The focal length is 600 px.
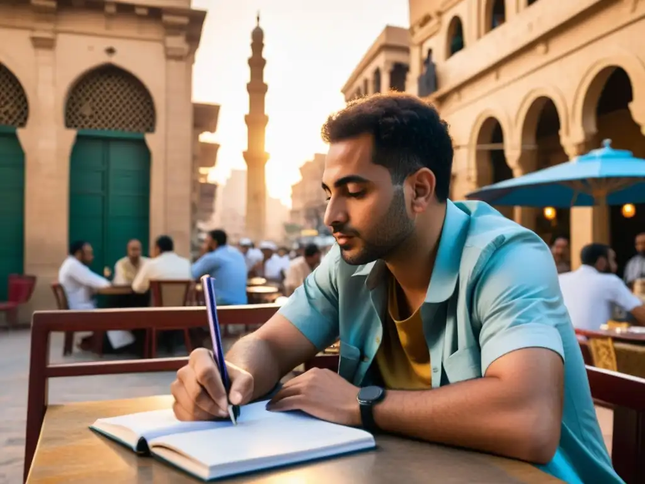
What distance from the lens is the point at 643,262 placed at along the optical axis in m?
8.95

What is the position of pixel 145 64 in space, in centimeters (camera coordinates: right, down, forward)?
(-355, -355, 1198)

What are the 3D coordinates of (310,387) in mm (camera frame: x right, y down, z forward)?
(-27, 332, 1368)

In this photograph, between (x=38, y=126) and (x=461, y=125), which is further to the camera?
(x=461, y=125)

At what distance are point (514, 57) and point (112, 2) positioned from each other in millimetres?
8498

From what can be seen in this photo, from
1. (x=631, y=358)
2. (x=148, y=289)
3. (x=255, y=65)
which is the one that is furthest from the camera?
(x=255, y=65)

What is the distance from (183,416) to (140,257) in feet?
26.6

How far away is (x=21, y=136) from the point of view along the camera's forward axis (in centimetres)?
1133

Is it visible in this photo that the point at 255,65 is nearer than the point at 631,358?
No

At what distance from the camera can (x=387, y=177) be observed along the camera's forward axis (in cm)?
146

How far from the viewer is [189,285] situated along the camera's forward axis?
755cm

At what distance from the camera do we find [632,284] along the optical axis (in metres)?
8.75

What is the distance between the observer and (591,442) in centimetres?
136

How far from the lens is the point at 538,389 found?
1.17 meters

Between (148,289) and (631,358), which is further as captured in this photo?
(148,289)

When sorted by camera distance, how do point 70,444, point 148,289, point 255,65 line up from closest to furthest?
point 70,444 → point 148,289 → point 255,65

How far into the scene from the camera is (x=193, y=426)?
126 centimetres

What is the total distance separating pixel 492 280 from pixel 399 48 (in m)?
23.6

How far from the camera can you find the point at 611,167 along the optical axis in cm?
661

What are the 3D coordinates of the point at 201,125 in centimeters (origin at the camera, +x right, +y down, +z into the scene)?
(-319, -308, 1584)

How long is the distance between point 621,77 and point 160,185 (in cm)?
948

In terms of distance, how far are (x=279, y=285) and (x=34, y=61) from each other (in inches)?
278

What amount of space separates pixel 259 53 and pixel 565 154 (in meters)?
20.0
